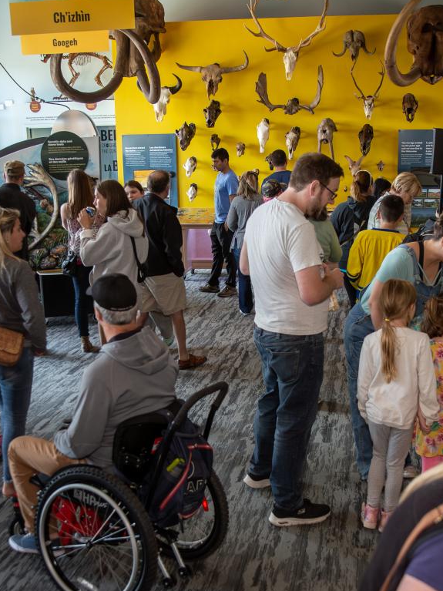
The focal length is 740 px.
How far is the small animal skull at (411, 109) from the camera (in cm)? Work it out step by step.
Edge pixels: (410, 93), (410, 122)
True size ≈ 39.8 cm
Size in the image = 122 - 93 = 29 px
Distance from the camera = focal length × true size / size in the image = 740 × 39.8 / 29 = 1015.6 cm
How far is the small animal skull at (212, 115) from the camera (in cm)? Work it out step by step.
Edge pixels: (219, 101), (206, 126)
True size ≈ 39.3 cm
Size in the image = √((219 - 206)² + (126 - 101)²) = 28 px
Distance from the camera = focal length × true size / size in the image = 740 × 39.3 / 28 = 1038.6 cm
